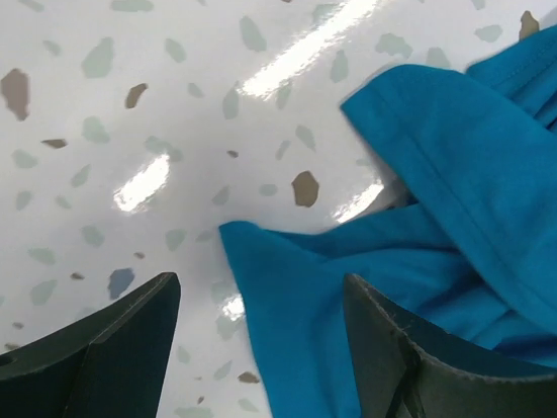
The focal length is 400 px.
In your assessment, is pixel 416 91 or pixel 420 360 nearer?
pixel 420 360

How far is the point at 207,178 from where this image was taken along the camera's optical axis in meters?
0.20

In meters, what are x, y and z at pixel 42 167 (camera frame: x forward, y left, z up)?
(0.192, 0.115, 0.020)

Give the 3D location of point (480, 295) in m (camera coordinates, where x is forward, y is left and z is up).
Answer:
(0.181, -0.094, -0.040)

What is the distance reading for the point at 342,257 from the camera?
0.21m

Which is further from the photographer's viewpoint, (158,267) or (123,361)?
(158,267)

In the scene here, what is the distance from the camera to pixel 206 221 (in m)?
0.21

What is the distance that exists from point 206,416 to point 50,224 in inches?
5.58

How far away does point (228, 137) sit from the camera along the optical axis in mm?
199

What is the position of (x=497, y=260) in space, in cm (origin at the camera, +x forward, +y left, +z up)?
(17.5, -9.9, -2.3)

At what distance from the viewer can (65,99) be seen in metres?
0.19

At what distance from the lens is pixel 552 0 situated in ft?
0.66

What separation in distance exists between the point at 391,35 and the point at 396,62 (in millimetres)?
13

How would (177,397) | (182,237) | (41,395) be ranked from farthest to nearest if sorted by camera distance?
(177,397) > (182,237) > (41,395)

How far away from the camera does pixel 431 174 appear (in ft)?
0.61

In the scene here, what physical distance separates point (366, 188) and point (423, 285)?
0.190 ft

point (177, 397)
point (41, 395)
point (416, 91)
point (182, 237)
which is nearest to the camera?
point (41, 395)

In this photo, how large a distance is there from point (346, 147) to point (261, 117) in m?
0.05

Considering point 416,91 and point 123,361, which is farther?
point 416,91

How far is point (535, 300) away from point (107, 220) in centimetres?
20.6

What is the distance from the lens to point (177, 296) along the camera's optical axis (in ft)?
0.48

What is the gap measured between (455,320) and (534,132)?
0.09 meters

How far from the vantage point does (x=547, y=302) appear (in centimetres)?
17.3
